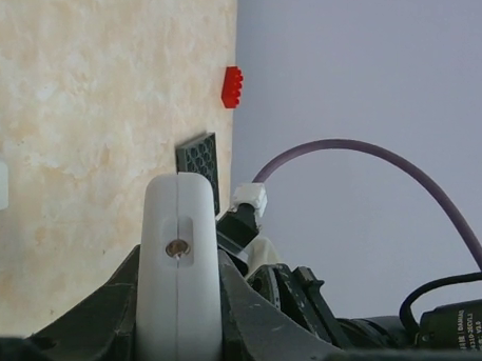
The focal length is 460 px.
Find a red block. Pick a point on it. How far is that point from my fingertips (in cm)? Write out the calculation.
Where the fingertips would meet: at (179, 260), depth: about 14.9 cm
Red block: at (232, 85), depth: about 76.2 cm
Forward = object depth - fingertip depth = 76.2 - 14.9 = 61.3 cm
Right of the fingertips: about 8.9 cm
Down from the fingertips: about -21.2 cm
Total distance = sqrt(forward^2 + right^2 + down^2) = sqrt(61.3^2 + 8.9^2 + (-21.2)^2) = 65.5 cm
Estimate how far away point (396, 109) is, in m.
0.776
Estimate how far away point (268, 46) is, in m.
0.859
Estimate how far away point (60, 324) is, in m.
0.086
